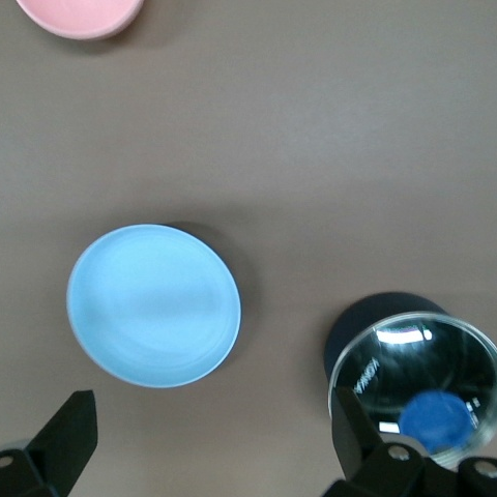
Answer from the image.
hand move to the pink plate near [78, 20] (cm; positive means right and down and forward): (-15, -26, 27)
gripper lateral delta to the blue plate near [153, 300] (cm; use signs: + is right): -9
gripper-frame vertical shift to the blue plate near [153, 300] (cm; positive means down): 4
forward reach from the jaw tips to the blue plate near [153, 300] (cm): 31
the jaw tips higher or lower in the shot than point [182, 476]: higher
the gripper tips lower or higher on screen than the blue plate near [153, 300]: lower
